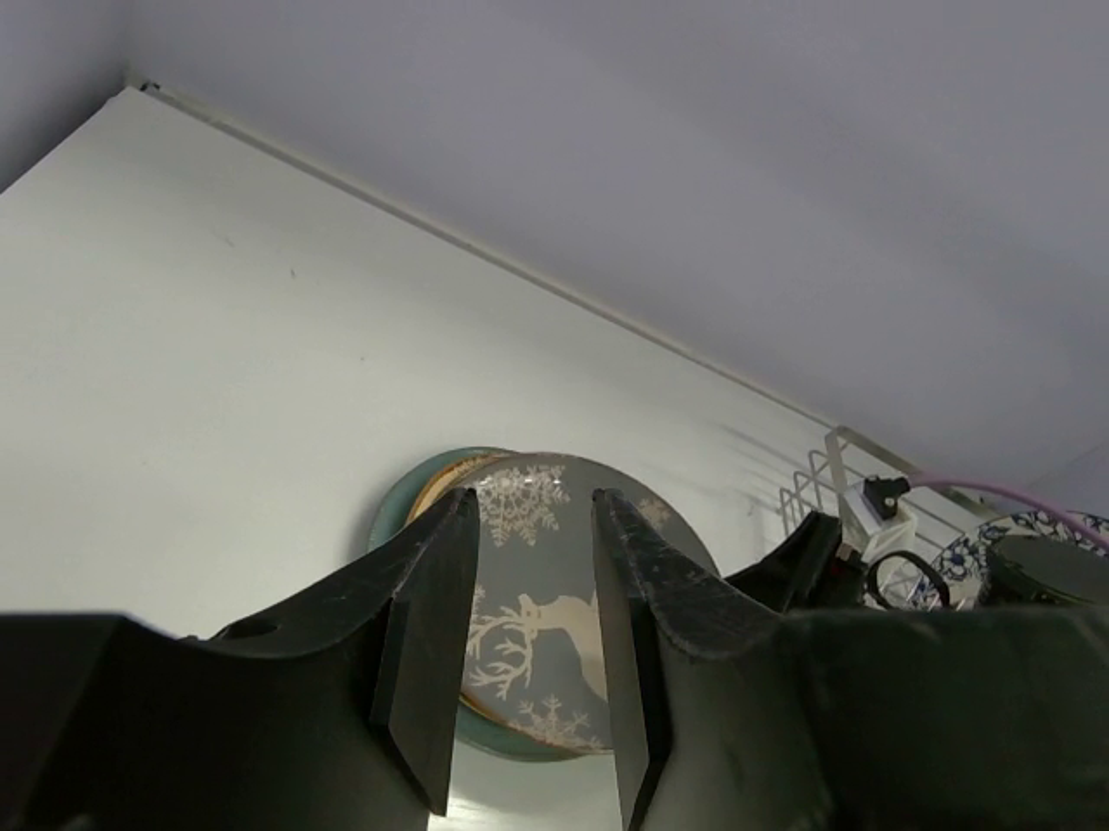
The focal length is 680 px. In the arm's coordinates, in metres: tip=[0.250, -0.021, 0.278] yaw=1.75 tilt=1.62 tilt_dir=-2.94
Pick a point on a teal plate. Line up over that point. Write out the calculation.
Teal plate: pixel (475, 727)
Spot straight below the gripper: (276, 787)
Gap right in the image ≈ 0.096 m
Gap up in the image ≈ 0.038 m
Image right, in the arm's axes = (cos(yaw), sin(yaw)) = (cos(1.75), sin(1.75)) = (-0.178, 0.984)
Image up, in the arm's axes = (-sin(yaw), cos(yaw)) = (-0.984, -0.178)
Move = gap right × image right + gap up × image up = 0.096 × (-0.178, 0.984) + 0.038 × (-0.984, -0.178) = (-0.054, 0.088) m
Target = tip + move = (0.250, -0.021) + (-0.054, 0.088) = (0.196, 0.067) m
Distance to move = √((-0.054)² + 0.088²) = 0.103 m
Lined up to begin with (within 0.02 m)? 0.103 ≥ 0.02, so no
